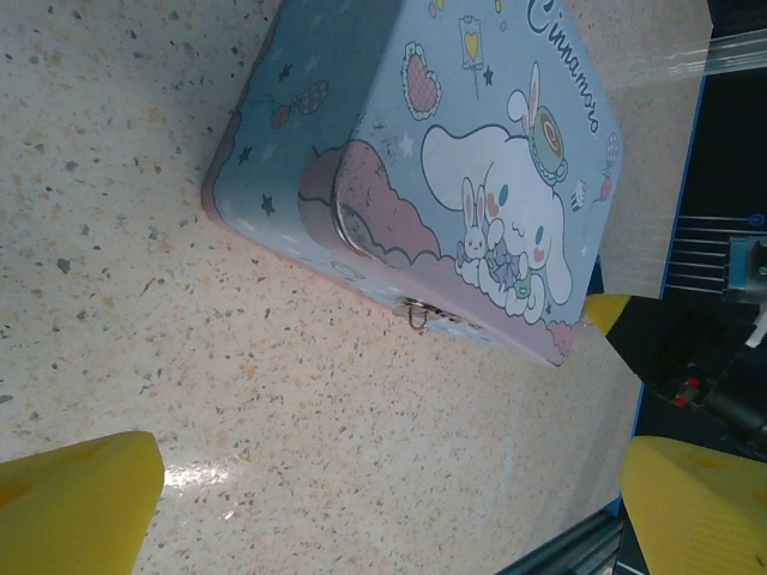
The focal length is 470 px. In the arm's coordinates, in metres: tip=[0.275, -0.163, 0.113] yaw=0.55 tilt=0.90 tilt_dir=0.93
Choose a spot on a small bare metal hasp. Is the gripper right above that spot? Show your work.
Small bare metal hasp: pixel (416, 314)
Where the gripper would land: (166, 351)
Gap right in the image ~ 0.087 m
Gap up in the image ~ 0.004 m
Image right, in the arm's axes = (cos(yaw), sin(yaw)) = (cos(0.55), sin(0.55)) = (0.853, 0.523)
Image up, in the arm's axes = (-sin(yaw), cos(yaw)) = (-0.523, 0.853)
Move = gap right * image right + gap up * image up = 0.087 * (0.853, 0.523) + 0.004 * (-0.523, 0.853) = (0.072, 0.049) m
Goal = tip + move = (0.275, -0.163) + (0.072, 0.049) = (0.347, -0.114) m
Distance to move = sqrt(0.072**2 + 0.049**2) = 0.087 m
Lined up (within 0.02 m)? 0.087 >= 0.02, so no
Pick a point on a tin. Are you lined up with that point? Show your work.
Tin: pixel (456, 180)
Where the gripper would land: (166, 351)
Gap right in the image ~ 0.061 m
Gap up in the image ~ 0.056 m
Image right, in the arm's axes = (cos(yaw), sin(yaw)) = (cos(0.55), sin(0.55)) = (0.853, 0.523)
Image up, in the arm's axes = (-sin(yaw), cos(yaw)) = (-0.523, 0.853)
Move = gap right * image right + gap up * image up = 0.061 * (0.853, 0.523) + 0.056 * (-0.523, 0.853) = (0.023, 0.080) m
Goal = tip + move = (0.275, -0.163) + (0.023, 0.080) = (0.298, -0.083) m
Distance to move = sqrt(0.023**2 + 0.080**2) = 0.083 m
Lined up (within 0.02 m)? 0.083 >= 0.02, so no
